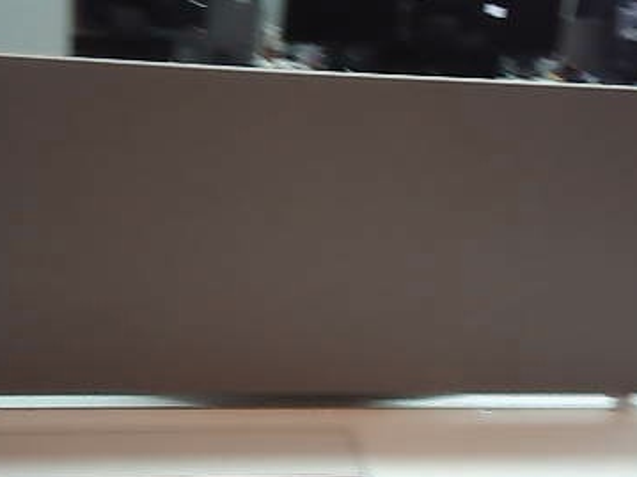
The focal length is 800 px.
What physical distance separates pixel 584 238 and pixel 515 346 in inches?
5.03

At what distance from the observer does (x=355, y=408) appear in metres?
0.850

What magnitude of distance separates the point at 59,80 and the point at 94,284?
186 mm

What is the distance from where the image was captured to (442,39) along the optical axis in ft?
10.192

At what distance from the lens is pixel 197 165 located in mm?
709

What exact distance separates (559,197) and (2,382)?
1.833 feet

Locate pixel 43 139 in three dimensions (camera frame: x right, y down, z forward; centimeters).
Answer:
(-23.4, -8.5, 67.7)

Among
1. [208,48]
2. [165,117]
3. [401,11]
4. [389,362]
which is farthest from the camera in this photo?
[208,48]

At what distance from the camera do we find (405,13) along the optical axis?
10.370 feet

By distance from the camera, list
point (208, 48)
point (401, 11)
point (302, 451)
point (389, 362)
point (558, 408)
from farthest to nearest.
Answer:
point (208, 48), point (401, 11), point (558, 408), point (389, 362), point (302, 451)

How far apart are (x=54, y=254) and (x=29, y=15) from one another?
1.840 meters

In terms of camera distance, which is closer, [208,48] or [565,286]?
[565,286]

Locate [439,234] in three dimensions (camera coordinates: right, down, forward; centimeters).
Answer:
(11.4, -0.3, 77.7)

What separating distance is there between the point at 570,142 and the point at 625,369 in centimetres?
26.7

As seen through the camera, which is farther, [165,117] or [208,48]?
[208,48]

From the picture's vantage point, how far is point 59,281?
0.722 m

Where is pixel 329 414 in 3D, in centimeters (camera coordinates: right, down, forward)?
(1.1, 18.4, 83.6)

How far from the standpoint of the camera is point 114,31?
296.8 cm

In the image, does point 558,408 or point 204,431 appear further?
point 558,408

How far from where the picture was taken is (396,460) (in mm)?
761

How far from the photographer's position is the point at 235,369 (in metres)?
0.790

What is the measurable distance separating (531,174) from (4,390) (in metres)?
0.541

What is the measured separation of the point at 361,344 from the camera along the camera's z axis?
80.5 centimetres
